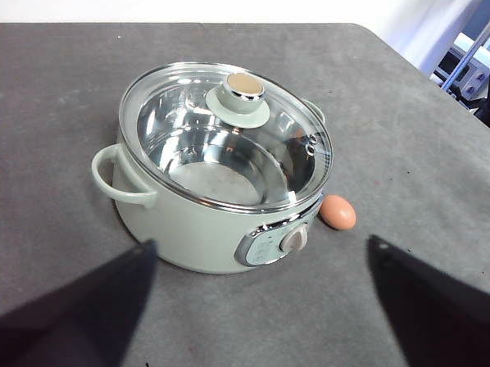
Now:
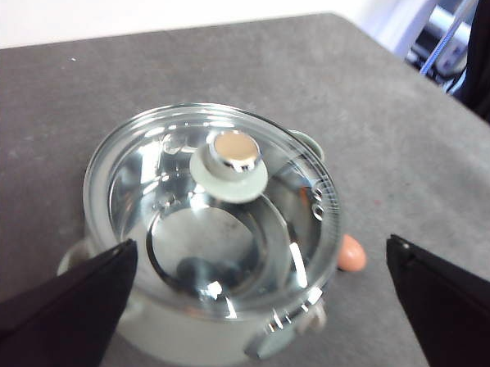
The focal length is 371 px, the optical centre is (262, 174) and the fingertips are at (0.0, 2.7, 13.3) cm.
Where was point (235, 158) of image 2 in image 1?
[242, 91]
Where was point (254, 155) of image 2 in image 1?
[259, 92]
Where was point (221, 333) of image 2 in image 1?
[216, 225]
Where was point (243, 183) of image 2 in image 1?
[248, 113]
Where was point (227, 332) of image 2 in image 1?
[221, 224]
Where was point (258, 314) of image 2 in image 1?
[248, 213]
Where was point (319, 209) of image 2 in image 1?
[312, 148]
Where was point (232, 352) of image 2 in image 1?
[224, 254]
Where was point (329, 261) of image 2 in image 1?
[317, 190]
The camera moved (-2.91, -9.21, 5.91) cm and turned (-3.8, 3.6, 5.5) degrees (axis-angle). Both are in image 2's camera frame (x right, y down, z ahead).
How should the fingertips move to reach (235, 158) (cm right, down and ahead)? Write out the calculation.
In image 1: (242, 91)
Lens distortion: small
With the camera's turn undone = (242, 91) rotated by (3.8, -3.6, -5.5) degrees = (209, 68)
Parallax in y = 68 − 158 = -90 px
Pixels from centre = 68 − 174 = -106 px
Depth = (focal length × move down − pixels from centre × move ahead) / parallax = (371 × (-9.21) − (-106) × 5.91) / (-90) = (-3416.91 − (-626.46)) / (-90) = -2790.45 / (-90) = 31.0 cm
Right of the camera = (x − centre x) × depth / focal length = (235 − 262) × 31.0 / 371 = -2.3 cm
Down from the camera = (y − centre y) × depth / focal length = (158 − 174) × 31.0 / 371 = -1.3 cm
From the fingertips = (right, down, depth) − fingertips = (-2.3, -1.3, 31.0) − (0.0, 2.7, 13.3) = (-2.3, -4.0, 17.7) cm
Between the fingers? no
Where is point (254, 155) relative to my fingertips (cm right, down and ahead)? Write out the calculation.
In image 1: (259, 92)
Lens distortion: small
With the camera's turn undone = (259, 92) rotated by (3.8, -3.6, -5.5) degrees = (226, 67)
Parallax in y = 67 − 155 = -88 px
Pixels from centre = 67 − 174 = -107 px
Depth = (focal length × move down − pixels from centre × move ahead) / parallax = (371 × (-9.21) − (-107) × 5.91) / (-88) = (-3416.91 − (-632.37)) / (-88) = -2784.54 / (-88) = 31.6 cm
Right of the camera = (x − centre x) × depth / focal length = (254 − 262) × 31.6 / 371 = -0.7 cm
Down from the camera = (y − centre y) × depth / focal length = (155 − 174) × 31.6 / 371 = -1.6 cm
From the fingertips = (right, down, depth) − fingertips = (-0.7, -1.6, 31.6) − (0.0, 2.7, 13.3) = (-0.7, -4.3, 18.3) cm
Between the fingers? no
